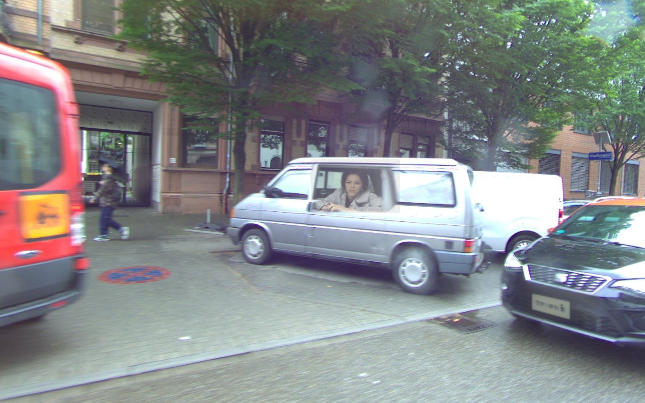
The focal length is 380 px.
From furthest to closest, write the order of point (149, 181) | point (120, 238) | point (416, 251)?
point (149, 181), point (120, 238), point (416, 251)

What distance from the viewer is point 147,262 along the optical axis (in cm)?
640

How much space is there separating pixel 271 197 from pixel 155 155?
29.0 ft

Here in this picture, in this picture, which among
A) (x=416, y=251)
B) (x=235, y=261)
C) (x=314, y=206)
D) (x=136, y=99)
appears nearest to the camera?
(x=416, y=251)

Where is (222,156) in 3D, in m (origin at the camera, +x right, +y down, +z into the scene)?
(-3.58, -1.54, 13.72)

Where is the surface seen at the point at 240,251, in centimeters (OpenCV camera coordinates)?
(-152, 90, 715)

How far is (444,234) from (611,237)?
234cm

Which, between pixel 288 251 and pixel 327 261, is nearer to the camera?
pixel 288 251

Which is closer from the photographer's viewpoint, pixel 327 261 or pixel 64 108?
pixel 64 108

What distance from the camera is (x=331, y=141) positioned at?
1584cm

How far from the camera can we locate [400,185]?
19.4ft

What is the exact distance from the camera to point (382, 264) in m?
5.95

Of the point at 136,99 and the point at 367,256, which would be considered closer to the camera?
the point at 367,256

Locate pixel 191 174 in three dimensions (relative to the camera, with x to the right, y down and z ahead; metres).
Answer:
(-4.52, -0.90, 13.16)

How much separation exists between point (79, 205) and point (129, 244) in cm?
487

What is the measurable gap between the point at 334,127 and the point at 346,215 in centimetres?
1021

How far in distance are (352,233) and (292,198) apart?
125 centimetres

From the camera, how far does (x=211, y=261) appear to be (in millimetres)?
6671

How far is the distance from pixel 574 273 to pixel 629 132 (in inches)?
835

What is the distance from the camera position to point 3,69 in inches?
114

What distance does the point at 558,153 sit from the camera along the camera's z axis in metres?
24.8

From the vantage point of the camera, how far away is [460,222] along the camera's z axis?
5.41 metres

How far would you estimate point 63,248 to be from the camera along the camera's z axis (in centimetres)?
329
